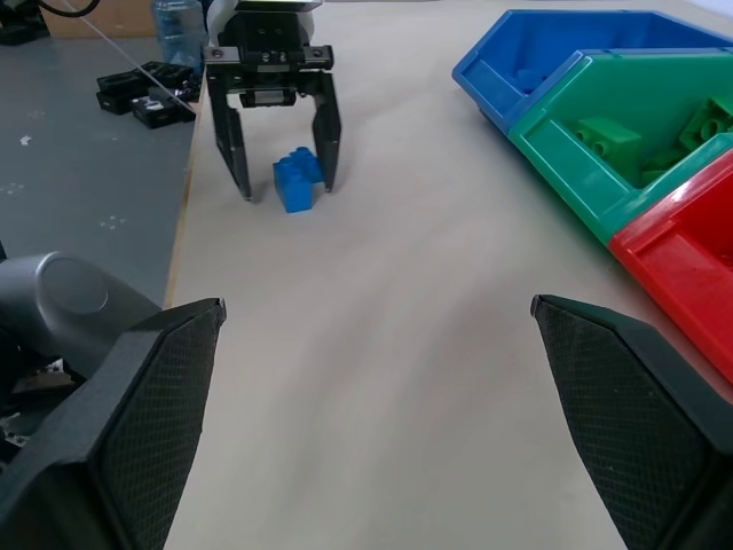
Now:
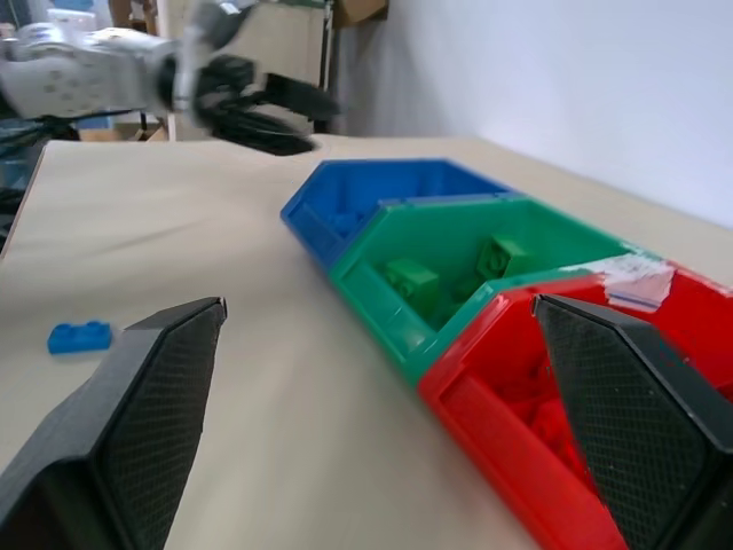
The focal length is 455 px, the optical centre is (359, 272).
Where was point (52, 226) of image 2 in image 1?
hidden
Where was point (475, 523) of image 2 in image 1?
hidden
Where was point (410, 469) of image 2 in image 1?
hidden
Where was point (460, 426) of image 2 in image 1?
[658, 284]
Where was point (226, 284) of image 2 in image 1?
[399, 140]
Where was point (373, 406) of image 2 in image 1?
[553, 261]
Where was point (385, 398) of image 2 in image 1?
[565, 256]
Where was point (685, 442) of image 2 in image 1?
on the gripper
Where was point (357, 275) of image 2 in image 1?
[545, 132]
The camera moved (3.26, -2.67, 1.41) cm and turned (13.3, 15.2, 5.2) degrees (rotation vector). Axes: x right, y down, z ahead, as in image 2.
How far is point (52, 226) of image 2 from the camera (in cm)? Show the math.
Match in image 1: hidden, so can't triangulate
Depth by eye ≈ 41.5 cm
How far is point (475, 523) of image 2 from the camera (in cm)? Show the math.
Match in image 1: hidden, so can't triangulate
Depth by eye ≈ 19.4 cm
